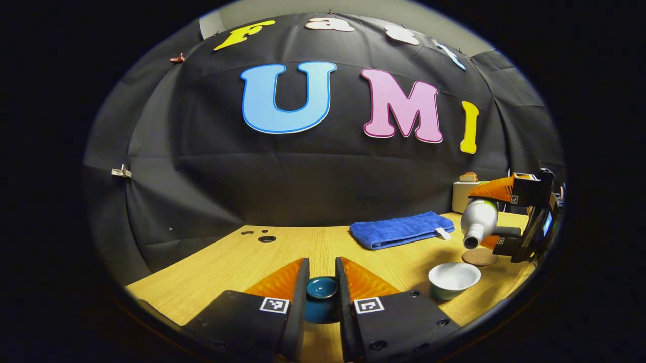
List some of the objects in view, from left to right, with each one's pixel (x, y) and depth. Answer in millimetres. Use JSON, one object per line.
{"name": "blue letter U", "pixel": [260, 112], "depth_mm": 429}
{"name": "blue towel", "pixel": [377, 235], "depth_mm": 402}
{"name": "pink letter M", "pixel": [386, 94], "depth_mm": 448}

